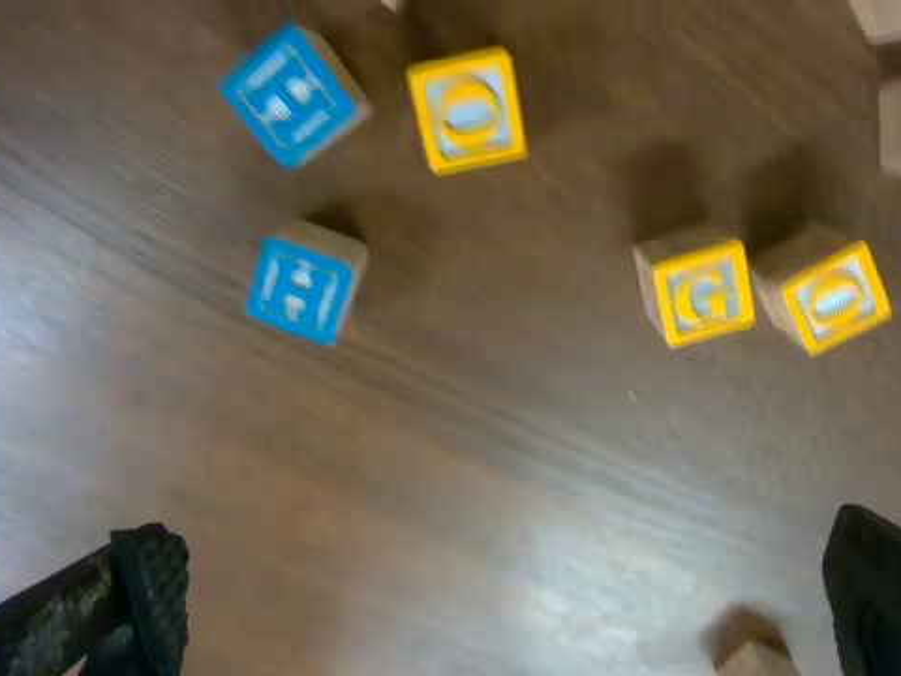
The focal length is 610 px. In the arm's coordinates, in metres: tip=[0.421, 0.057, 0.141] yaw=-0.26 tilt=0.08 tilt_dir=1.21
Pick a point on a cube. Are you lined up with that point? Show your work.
Cube: pixel (312, 261)
Where the gripper would land: (482, 284)
Error right in the picture ≈ -0.055 m
Error up in the picture ≈ 0.016 m
Picture right, in the arm's axes = (cos(yaw), sin(yaw)) = (cos(-0.26), sin(-0.26)) = (0.966, -0.257)
Picture up, in the arm's axes = (-sin(yaw), cos(yaw)) = (0.257, 0.966)
Move = error right × picture right + error up × picture up = -0.055 × (0.966, -0.257) + 0.016 × (0.257, 0.966) = (-0.049, 0.030) m
Goal = tip + move = (0.421, 0.057) + (-0.049, 0.030) = (0.372, 0.087) m
Distance to move = √((-0.049)² + 0.030²) = 0.057 m
Lined up (within 0.02 m)? 0.057 ≥ 0.02, so no
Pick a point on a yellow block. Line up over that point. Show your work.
Yellow block: pixel (834, 297)
Where the gripper would land: (482, 284)
Error right in the picture ≈ 0.119 m
Error up in the picture ≈ 0.005 m (measured parallel to the ground, though from here the point appears below the landing spot)
Picture right, in the arm's axes = (cos(yaw), sin(yaw)) = (cos(-0.26), sin(-0.26)) = (0.966, -0.257)
Picture up, in the arm's axes = (-sin(yaw), cos(yaw)) = (0.257, 0.966)
Move = error right × picture right + error up × picture up = 0.119 × (0.966, -0.257) + 0.005 × (0.257, 0.966) = (0.116, -0.026) m
Goal = tip + move = (0.421, 0.057) + (0.116, -0.026) = (0.537, 0.031) m
Distance to move = √(0.116² + (-0.026)²) = 0.119 m
Lined up before moving (within 0.02 m)? 0.119 ≥ 0.02, so no
